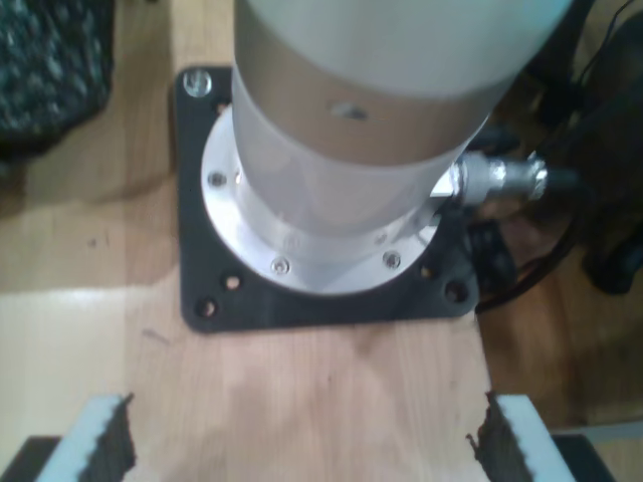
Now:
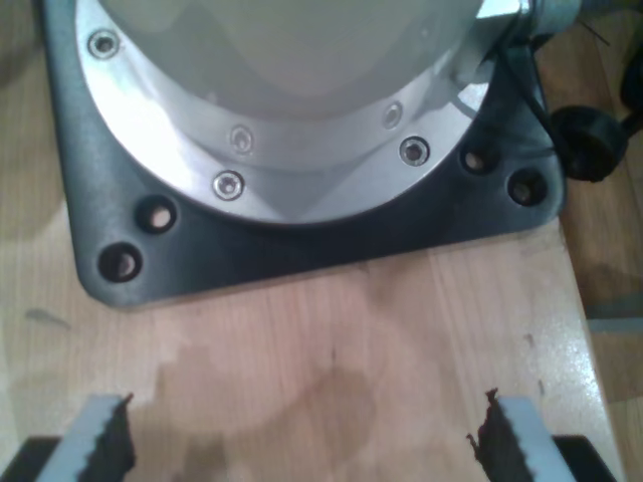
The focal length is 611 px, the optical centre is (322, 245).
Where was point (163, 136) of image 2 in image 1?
[245, 234]
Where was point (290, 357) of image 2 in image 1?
[303, 379]
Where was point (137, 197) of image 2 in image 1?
[222, 268]
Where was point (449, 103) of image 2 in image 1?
[413, 236]
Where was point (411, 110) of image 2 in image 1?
[391, 237]
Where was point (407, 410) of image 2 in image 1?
[373, 421]
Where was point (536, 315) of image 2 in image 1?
[457, 371]
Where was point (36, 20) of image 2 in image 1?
[171, 159]
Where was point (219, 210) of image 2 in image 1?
[272, 280]
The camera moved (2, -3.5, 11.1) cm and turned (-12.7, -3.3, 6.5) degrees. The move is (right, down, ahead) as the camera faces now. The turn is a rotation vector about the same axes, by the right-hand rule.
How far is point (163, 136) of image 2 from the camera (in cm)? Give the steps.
Same point in image 1: (245, 234)
Lens distortion: small
With the camera's turn undone = (245, 234) rotated by (12.7, 3.3, -6.5) degrees = (270, 104)
Disparity in x = 270 - 163 = 107 px
Pixels from centre = 270 - 322 = -52 px
Depth = (focal length * move right - pixels from centre * move ahead) / disparity = (611 * 2 - (-52) * 11.1) / 107 = (1222 - (-577.2)) / 107 = 1799.2 / 107 = 16.8 cm
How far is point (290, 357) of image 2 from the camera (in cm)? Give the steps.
Same point in image 1: (303, 379)
Lens distortion: small
With the camera's turn undone = (303, 379) rotated by (12.7, 3.3, -6.5) degrees = (346, 241)
Disparity in y = 241 - 357 = -116 px
Pixels from centre = 241 - 245 = -4 px
Depth = (focal length * move down - pixels from centre * move ahead) / disparity = (611 * (-3.5) - (-4) * 11.1) / (-116) = (-2138.5 - (-44.4)) / (-116) = -2094.1 / (-116) = 18.1 cm
